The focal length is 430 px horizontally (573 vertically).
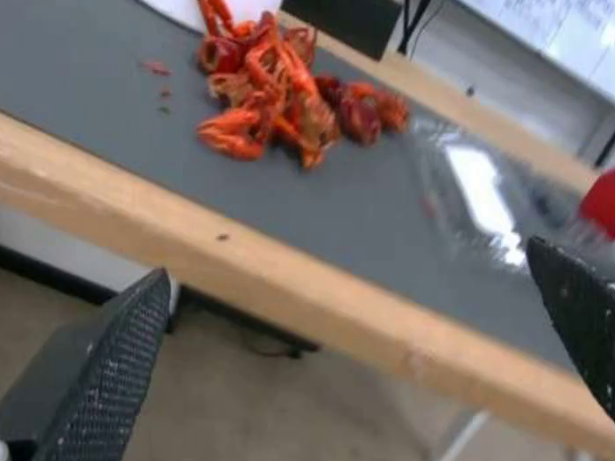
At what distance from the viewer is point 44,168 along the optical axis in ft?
0.715

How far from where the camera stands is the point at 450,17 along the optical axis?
2779 mm

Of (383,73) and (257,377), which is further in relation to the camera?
(257,377)

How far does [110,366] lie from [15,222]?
119.0cm

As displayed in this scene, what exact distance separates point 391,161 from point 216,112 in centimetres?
17.8

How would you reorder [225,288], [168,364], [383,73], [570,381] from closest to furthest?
[225,288] → [570,381] → [383,73] → [168,364]

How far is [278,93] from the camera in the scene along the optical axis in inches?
12.99

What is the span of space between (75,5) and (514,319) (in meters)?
0.397

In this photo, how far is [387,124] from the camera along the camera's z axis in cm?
46.9

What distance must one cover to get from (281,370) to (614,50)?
272.4cm

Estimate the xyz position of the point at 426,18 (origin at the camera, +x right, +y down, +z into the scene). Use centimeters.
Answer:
(77.0, -103.3, 277.7)

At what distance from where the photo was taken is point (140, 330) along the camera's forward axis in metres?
0.098

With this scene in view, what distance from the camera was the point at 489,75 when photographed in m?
2.949

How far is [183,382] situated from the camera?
3.613 feet

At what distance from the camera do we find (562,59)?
270.7 cm

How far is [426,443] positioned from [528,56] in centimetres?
237.5

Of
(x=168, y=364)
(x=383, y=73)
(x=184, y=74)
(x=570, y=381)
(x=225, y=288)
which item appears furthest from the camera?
(x=168, y=364)

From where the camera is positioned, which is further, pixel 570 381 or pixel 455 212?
pixel 455 212

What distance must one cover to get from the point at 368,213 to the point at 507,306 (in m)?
0.119

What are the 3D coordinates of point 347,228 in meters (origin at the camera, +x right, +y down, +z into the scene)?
(0.028, -0.001, 0.304)

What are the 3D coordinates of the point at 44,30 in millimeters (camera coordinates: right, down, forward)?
(-188, -108, 306)

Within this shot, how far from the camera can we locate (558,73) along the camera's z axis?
2.942 meters

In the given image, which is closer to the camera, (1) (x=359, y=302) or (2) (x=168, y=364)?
(1) (x=359, y=302)
